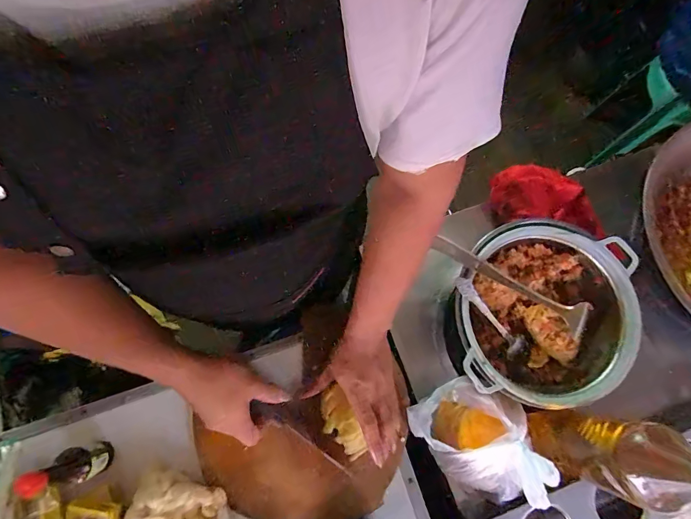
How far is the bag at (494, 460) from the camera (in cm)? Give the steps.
Edges: (446, 382), (543, 510)
Real size parallel to the image plane ≈ 23.1 cm
Size in pixels = √((543 − 446)² + (510 − 382)²) = 161 px
Focal length ≈ 390 px
Distance = focal length × real size ÷ size in pixels = 390 × 23.1 ÷ 161 = 56.0 cm
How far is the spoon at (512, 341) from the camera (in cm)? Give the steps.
Edges: (461, 276), (519, 352)
Real size parallel to the image plane ≈ 14.8 cm
Size in pixels = √((519 − 461)² + (352 − 276)²) = 96 px
Distance = focal length × real size ÷ size in pixels = 390 × 14.8 ÷ 96 = 60.1 cm
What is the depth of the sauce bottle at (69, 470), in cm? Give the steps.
Edges: (12, 485), (114, 453)
Real size parallel to the image plane ≈ 14.1 cm
Size in pixels = √((114 − 12)² + (485 − 453)²) = 107 px
Distance = focal length × real size ÷ size in pixels = 390 × 14.1 ÷ 107 = 51.4 cm
